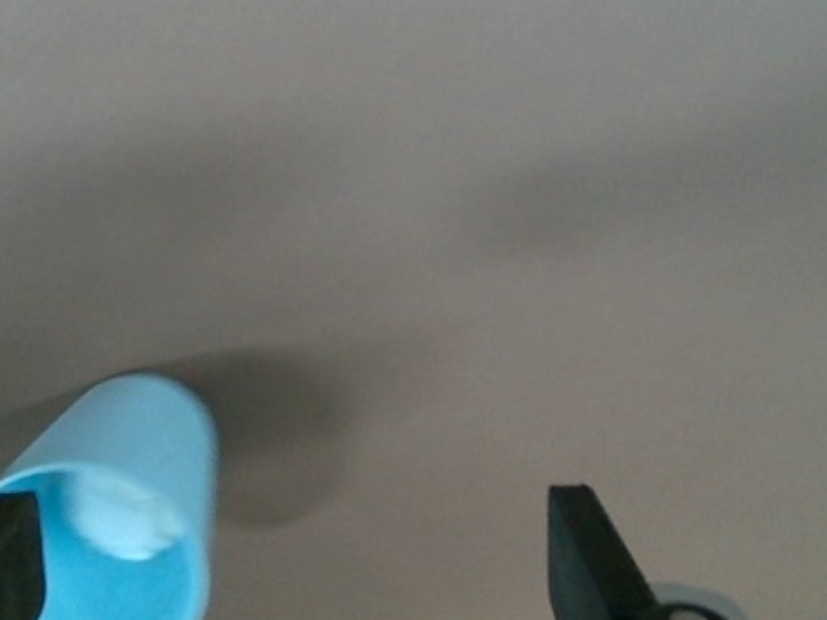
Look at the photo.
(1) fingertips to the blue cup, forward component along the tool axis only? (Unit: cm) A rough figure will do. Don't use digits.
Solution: eight centimetres
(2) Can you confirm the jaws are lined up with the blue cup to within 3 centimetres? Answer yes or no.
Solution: no
